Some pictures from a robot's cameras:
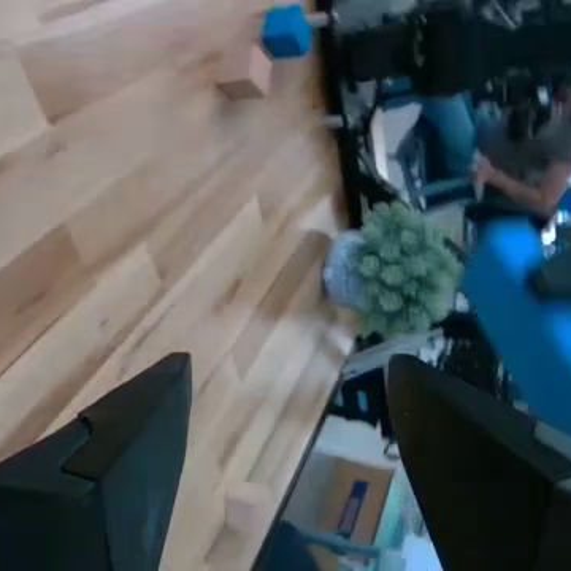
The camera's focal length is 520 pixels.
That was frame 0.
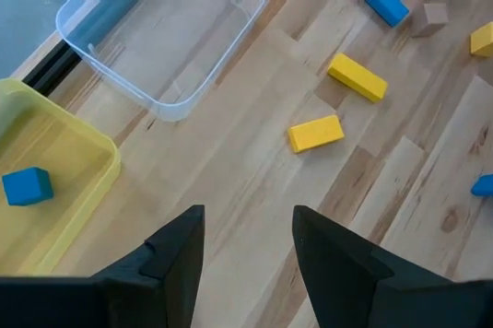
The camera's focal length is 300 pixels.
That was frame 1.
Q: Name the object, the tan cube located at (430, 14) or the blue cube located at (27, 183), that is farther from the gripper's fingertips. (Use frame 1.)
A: tan cube
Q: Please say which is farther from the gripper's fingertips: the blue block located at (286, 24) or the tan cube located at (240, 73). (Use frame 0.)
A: blue block
